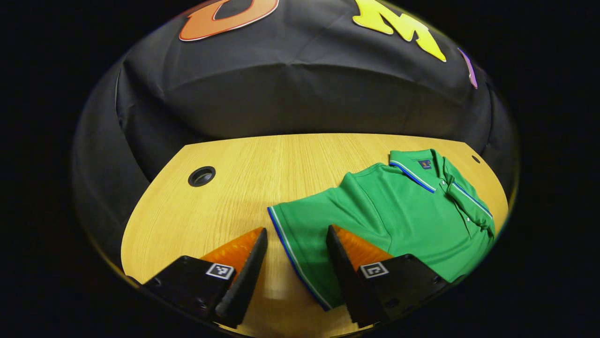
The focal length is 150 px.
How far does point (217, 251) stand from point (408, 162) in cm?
29.1

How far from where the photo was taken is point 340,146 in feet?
0.87

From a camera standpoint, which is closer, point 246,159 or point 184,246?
point 184,246

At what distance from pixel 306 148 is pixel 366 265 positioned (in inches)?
8.81

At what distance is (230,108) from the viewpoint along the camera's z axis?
10.41 inches

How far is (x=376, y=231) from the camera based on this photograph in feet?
0.43

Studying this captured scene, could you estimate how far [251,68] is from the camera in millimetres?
210

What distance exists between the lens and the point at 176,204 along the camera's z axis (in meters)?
0.15

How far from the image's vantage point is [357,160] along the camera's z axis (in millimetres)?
225

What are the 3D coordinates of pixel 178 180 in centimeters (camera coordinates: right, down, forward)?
(-20.6, 1.7, 19.4)

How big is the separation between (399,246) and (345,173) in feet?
0.43

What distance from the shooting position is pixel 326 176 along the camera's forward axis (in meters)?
0.20

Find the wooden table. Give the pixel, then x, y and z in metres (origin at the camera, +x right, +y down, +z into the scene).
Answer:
(234, 188), at (-0.084, 0.025, 0.181)

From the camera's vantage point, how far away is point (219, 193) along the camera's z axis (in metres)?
0.17

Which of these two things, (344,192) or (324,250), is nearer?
(324,250)

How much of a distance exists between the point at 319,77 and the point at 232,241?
0.32 m

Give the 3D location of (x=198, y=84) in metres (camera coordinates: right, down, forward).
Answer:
(-0.214, -0.210, 0.210)

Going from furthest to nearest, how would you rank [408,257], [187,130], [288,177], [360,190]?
[187,130] > [288,177] > [360,190] > [408,257]

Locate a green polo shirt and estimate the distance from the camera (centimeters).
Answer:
[413, 206], 14.6 centimeters
